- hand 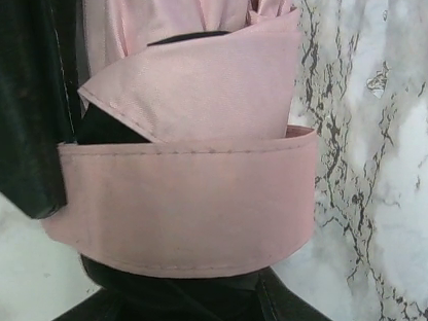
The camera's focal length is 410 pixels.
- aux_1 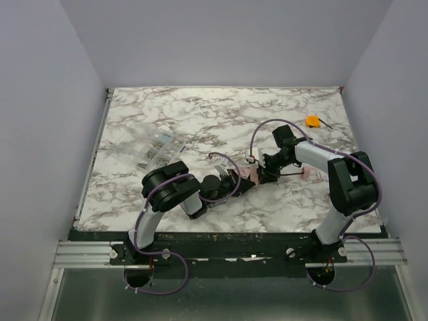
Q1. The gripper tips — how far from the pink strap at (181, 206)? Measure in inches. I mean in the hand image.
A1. 2.5

